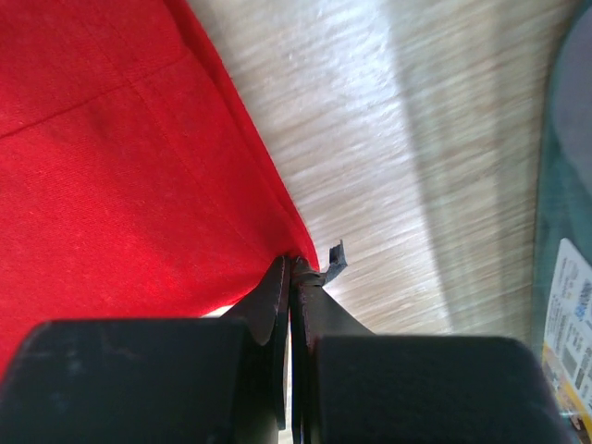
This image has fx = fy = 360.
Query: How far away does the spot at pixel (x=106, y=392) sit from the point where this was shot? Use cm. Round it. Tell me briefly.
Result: The spot at pixel (x=106, y=392) has a depth from the camera of 3 centimeters.
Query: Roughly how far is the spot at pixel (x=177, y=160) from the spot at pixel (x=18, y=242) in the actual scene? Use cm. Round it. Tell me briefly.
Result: The distance from the spot at pixel (x=177, y=160) to the spot at pixel (x=18, y=242) is 7 centimeters.
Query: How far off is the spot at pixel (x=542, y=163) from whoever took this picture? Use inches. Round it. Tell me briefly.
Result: Relative to the camera, the spot at pixel (x=542, y=163) sits at a depth of 6 inches.
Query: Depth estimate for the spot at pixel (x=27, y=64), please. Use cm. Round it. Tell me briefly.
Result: From the viewpoint of this photo, the spot at pixel (x=27, y=64) is 10 centimeters away.
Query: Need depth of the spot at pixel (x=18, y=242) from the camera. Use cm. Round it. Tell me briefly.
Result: The spot at pixel (x=18, y=242) lies at roughly 13 centimeters from the camera.
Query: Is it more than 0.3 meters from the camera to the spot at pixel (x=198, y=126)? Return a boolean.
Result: false
